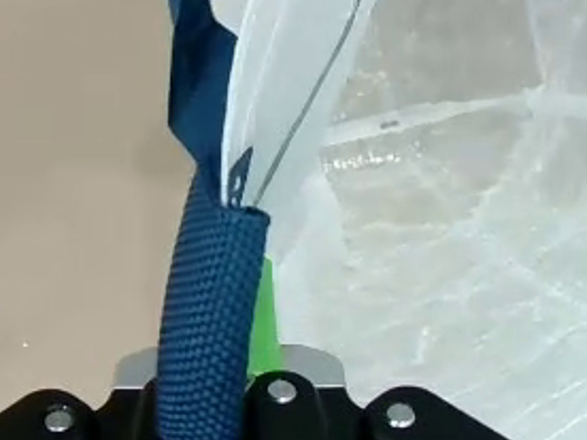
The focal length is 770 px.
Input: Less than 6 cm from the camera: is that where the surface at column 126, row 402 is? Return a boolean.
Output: False
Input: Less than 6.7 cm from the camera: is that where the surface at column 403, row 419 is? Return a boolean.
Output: False
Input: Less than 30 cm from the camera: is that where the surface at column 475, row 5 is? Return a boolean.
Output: False
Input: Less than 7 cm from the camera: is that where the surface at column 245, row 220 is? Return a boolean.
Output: False
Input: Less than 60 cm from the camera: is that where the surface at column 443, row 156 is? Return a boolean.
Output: True
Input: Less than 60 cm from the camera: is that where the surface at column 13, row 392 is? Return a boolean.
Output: True
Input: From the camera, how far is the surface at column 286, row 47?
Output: 11.2 cm
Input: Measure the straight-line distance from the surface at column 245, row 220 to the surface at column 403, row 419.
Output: 3.7 cm
